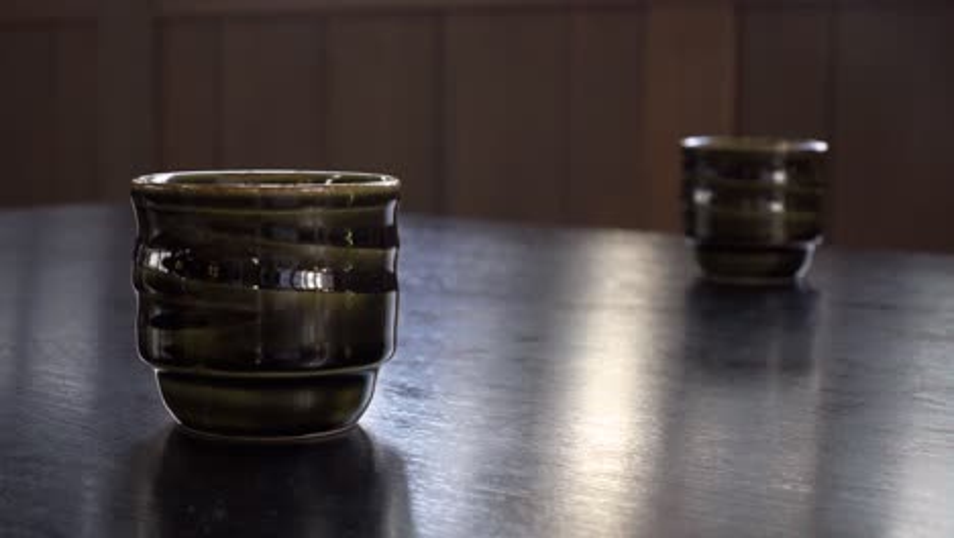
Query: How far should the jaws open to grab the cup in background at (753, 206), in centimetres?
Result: roughly 7.3 cm
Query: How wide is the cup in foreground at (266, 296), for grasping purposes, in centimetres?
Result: Best guess: 8.1 cm.
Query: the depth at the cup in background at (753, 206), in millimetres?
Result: 1198 mm, roughly.
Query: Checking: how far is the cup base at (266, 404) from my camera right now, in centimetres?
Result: Approximately 74.6 cm.
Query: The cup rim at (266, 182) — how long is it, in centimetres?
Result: It comes to about 8.6 cm.
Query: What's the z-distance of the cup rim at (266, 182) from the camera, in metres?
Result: Roughly 0.820 m.
